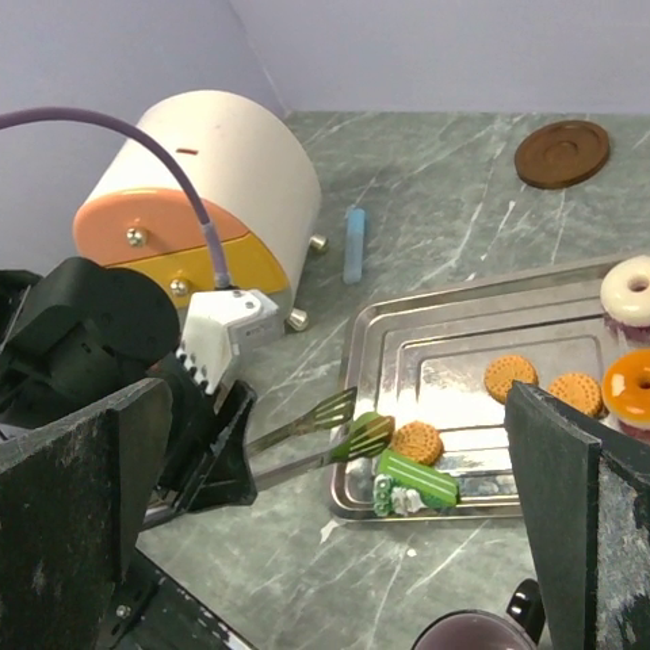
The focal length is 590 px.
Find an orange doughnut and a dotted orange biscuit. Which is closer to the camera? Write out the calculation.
Orange doughnut: at (649, 378), depth ≈ 47.9 cm
Dotted orange biscuit: at (417, 443), depth ≈ 54.9 cm
Comparison: 47.9 < 54.9
Closer to the camera: orange doughnut
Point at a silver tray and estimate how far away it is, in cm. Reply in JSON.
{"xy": [429, 337], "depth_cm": 63.2}
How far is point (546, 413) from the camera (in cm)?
11.7
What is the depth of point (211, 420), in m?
0.40
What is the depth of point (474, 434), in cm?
54.7
